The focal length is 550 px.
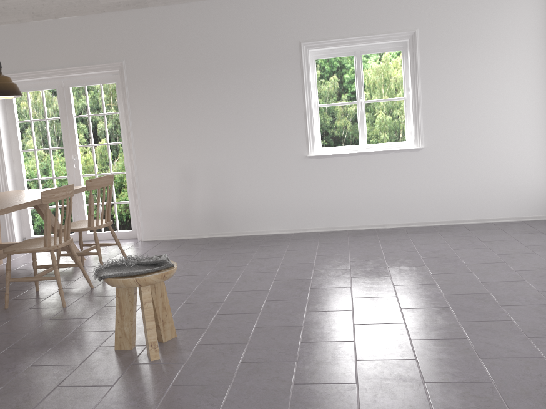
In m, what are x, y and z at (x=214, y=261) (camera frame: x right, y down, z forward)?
(-0.55, 0.54, 5.22)

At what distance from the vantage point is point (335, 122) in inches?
246

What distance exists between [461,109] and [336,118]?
1.32 metres

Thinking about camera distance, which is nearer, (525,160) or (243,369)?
(243,369)

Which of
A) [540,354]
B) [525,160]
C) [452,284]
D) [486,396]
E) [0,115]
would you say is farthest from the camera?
[0,115]

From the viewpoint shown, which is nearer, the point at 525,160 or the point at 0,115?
the point at 525,160

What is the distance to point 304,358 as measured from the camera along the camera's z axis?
2.95 metres

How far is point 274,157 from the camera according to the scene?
6177mm

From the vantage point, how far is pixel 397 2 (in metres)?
5.77

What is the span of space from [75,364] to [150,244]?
3221mm

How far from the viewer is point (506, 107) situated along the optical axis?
19.0 ft

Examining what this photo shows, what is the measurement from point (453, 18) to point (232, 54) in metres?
2.35

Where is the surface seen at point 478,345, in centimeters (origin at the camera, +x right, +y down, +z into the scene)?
(108, 74, 296)

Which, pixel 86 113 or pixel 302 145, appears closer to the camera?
pixel 302 145

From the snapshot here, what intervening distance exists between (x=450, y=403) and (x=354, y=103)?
4.25m

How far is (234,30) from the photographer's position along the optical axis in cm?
601

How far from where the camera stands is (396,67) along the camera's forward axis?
6074mm

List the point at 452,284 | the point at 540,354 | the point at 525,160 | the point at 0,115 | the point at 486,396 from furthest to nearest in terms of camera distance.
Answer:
the point at 0,115, the point at 525,160, the point at 452,284, the point at 540,354, the point at 486,396

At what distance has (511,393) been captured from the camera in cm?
245

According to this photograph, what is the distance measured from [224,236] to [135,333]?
10.3 feet

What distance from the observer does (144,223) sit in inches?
255

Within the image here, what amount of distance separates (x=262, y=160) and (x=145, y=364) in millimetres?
3500

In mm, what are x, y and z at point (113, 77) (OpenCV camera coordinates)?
(-1883, -1503, 6456)
